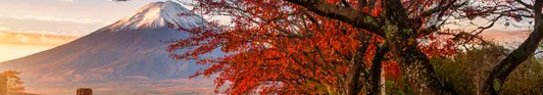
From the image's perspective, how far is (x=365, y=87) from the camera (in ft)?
49.7

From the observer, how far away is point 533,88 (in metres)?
28.2

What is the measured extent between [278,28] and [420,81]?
752cm

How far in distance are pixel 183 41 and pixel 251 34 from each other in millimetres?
3181

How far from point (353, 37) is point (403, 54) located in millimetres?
5279

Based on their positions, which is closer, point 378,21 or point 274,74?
point 378,21

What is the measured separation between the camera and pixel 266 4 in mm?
16468

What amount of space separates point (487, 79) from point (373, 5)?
4099 mm

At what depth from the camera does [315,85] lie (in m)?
30.2

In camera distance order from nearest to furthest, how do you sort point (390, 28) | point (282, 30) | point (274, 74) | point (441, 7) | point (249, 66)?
point (390, 28) → point (441, 7) → point (282, 30) → point (249, 66) → point (274, 74)

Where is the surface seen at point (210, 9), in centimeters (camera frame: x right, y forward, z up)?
(-124, 1695, 77)

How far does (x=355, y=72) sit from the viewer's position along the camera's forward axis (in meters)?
15.0

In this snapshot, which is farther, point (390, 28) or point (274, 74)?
point (274, 74)

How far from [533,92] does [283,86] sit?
34.1 feet

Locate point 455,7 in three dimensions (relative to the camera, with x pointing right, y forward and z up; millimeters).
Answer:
(2794, 13211, 609)

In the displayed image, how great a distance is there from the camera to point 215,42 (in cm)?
1983

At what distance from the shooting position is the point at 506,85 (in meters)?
27.4

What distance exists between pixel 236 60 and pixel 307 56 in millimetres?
3547

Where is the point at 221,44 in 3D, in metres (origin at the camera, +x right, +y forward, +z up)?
(-1.16, 19.46, 0.07)

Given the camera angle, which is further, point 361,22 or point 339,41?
point 339,41

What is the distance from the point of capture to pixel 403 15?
905 cm

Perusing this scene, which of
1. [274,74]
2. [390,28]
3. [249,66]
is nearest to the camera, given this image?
[390,28]

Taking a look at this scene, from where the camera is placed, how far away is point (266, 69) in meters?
23.4
